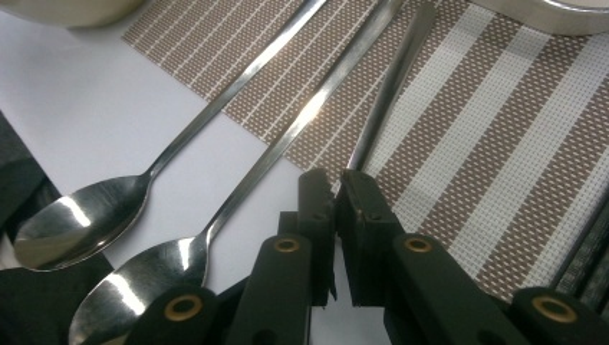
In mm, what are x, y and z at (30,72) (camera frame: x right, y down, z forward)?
(-161, -60, 183)

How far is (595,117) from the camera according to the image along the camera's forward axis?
0.11m

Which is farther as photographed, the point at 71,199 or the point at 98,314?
the point at 71,199

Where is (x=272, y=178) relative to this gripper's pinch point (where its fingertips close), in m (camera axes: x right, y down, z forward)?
(-0.022, -0.006, 0.015)

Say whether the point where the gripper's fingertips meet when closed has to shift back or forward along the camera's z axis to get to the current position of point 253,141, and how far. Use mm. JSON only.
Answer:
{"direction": "forward", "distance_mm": 22}

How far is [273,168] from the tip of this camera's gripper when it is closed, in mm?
28

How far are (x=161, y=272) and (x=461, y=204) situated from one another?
4.37 inches

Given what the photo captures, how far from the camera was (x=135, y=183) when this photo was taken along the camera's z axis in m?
0.14

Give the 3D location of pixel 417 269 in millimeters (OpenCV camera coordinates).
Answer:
(23, 19, 62)

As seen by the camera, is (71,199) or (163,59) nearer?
(71,199)

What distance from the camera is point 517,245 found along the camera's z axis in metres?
0.10

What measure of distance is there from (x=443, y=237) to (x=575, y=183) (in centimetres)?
4.7

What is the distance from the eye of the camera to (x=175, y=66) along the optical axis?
0.16m

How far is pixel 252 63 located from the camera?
0.488 feet

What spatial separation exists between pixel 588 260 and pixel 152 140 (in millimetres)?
170

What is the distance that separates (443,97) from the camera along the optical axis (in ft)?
0.40

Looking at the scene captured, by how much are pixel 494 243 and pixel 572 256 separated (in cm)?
2.0

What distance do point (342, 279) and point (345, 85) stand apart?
0.08 meters

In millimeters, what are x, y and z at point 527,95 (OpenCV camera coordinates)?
(84, -29, 115)

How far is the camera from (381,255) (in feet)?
0.24

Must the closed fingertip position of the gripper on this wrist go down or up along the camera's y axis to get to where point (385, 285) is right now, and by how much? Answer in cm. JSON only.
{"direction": "down", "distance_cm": 1.8}

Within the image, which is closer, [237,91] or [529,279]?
[529,279]

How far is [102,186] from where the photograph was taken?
13.7 cm

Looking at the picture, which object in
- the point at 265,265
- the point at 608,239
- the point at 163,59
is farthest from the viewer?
the point at 163,59

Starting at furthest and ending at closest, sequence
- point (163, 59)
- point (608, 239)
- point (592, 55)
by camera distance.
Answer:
point (163, 59), point (592, 55), point (608, 239)

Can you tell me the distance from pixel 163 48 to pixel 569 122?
0.18 m

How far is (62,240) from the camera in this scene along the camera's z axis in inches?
4.79
